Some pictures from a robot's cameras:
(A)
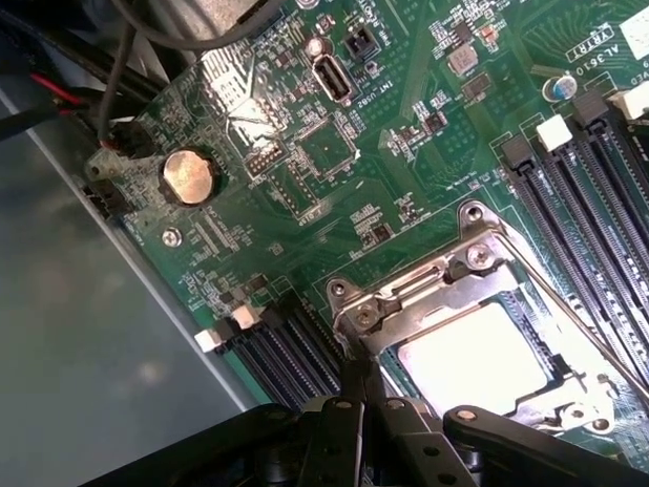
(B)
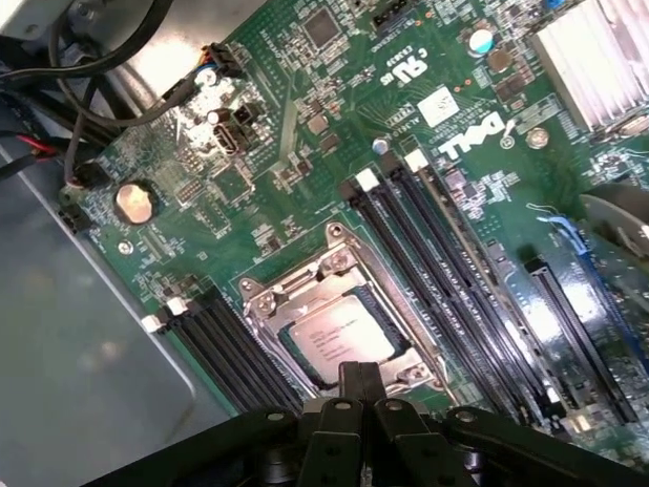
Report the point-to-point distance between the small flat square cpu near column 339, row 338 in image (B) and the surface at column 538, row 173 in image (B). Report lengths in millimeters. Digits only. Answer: 116
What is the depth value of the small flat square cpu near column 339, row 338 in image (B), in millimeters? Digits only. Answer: 204
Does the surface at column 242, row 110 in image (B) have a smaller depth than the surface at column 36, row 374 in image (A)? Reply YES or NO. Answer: NO
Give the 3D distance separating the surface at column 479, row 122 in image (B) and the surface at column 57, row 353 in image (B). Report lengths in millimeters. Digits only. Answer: 207
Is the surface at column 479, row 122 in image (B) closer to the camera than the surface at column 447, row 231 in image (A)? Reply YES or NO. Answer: NO
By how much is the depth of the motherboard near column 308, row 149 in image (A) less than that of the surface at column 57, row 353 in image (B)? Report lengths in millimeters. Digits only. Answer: 36
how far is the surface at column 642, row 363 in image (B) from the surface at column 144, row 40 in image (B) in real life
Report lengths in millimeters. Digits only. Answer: 239
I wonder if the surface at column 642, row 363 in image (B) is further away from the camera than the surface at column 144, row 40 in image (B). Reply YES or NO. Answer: YES
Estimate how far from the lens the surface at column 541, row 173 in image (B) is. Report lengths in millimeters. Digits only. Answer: 170
